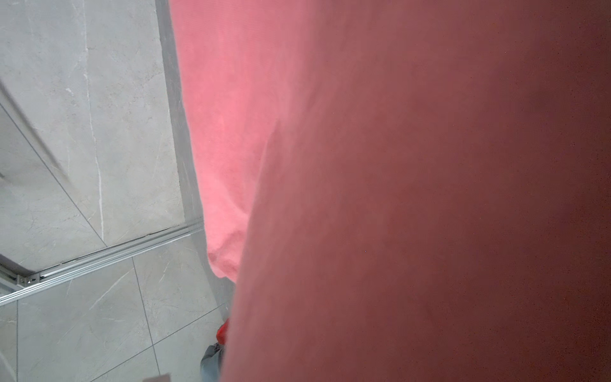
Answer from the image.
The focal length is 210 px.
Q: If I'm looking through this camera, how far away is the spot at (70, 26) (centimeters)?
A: 30.0cm.
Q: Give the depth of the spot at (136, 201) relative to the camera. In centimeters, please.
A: 58.8cm.
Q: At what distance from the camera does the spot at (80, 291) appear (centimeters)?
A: 60.8cm.
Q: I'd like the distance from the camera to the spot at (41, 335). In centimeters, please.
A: 53.8cm.
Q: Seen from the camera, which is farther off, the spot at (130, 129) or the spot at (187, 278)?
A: The spot at (187, 278).
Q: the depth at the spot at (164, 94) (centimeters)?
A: 42.7cm.
